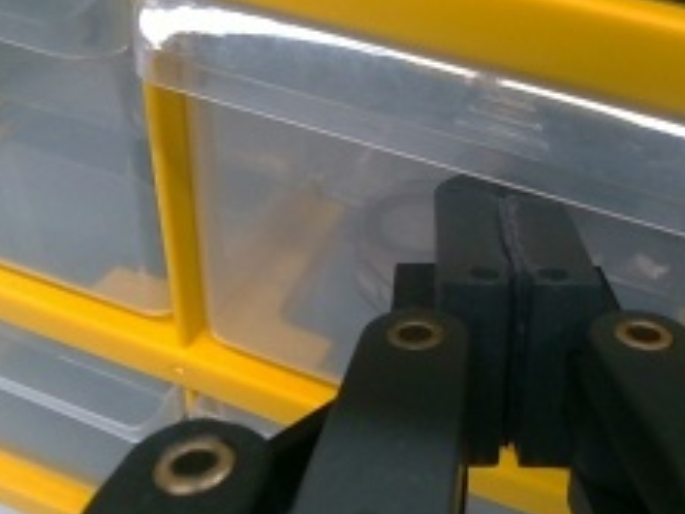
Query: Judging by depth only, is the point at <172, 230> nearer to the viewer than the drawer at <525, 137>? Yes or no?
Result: no
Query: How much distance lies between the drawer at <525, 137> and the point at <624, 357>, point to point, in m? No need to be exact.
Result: 0.03
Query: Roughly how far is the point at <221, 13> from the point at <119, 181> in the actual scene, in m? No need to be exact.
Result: 0.05
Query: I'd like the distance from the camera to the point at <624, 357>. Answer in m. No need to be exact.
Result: 0.07
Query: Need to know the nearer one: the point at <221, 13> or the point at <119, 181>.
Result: point at <221, 13>
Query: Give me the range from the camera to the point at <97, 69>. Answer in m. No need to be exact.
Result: 0.12
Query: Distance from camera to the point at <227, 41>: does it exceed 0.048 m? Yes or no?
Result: yes
